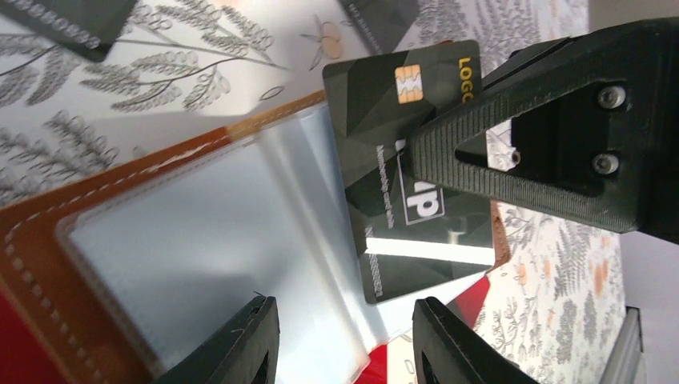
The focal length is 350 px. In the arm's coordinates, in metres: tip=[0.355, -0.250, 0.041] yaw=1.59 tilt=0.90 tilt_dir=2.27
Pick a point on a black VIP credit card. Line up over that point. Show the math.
Black VIP credit card: pixel (81, 24)
Spot straight below the gripper: (291, 300)
Offset right in the picture ≈ -0.059 m
Offset up in the picture ≈ 0.075 m
Picture right, in the arm's axes = (cos(yaw), sin(yaw)) = (cos(1.59), sin(1.59)) = (-0.019, 1.000)
Picture up, in the arm's axes = (-sin(yaw), cos(yaw)) = (-1.000, -0.019)
Move = offset right × picture right + offset up × picture up = -0.059 × (-0.019, 1.000) + 0.075 × (-1.000, -0.019) = (-0.074, -0.060) m
Goal = tip + move = (0.355, -0.250) + (-0.074, -0.060) = (0.281, -0.310) m
Length of the move = √((-0.074)² + (-0.060)²) = 0.095 m
Lined up already (within 0.02 m)? 0.095 ≥ 0.02, so no
